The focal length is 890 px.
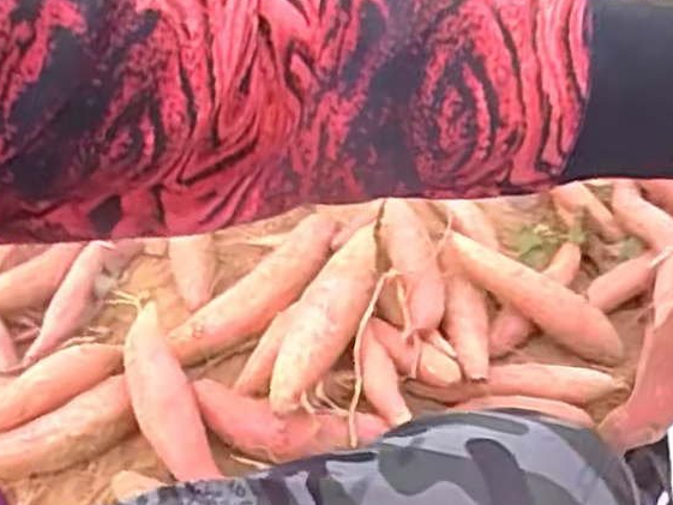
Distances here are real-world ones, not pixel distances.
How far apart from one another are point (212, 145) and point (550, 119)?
12.3 cm

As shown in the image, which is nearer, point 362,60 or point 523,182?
point 362,60

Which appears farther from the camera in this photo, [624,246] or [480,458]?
[624,246]

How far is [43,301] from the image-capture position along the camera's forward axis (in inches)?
38.32

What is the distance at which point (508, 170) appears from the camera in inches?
13.77

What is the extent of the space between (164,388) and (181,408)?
0.02 metres

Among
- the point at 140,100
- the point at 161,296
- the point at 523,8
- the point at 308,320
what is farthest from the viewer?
the point at 161,296

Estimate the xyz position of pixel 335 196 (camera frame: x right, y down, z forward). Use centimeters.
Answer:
(0.0, -2.1, 34.3)

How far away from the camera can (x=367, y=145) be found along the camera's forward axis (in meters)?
0.32

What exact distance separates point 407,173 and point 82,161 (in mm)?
112

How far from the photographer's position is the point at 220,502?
41.6cm

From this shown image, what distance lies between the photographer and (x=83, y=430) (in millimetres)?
832

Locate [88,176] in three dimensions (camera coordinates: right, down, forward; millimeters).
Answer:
(-80, -24, 293)

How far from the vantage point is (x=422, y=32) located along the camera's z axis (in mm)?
328

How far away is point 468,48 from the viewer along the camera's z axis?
323 mm

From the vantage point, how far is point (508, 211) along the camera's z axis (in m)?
1.09

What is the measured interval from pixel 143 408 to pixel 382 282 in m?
0.25

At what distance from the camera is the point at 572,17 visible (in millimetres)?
314

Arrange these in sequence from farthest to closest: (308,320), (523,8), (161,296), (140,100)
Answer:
(161,296), (308,320), (523,8), (140,100)

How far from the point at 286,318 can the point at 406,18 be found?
579mm

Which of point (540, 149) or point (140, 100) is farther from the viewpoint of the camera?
point (540, 149)

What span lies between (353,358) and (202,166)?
21.52 inches

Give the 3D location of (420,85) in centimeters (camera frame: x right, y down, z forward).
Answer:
(3.0, -5.9, 32.3)
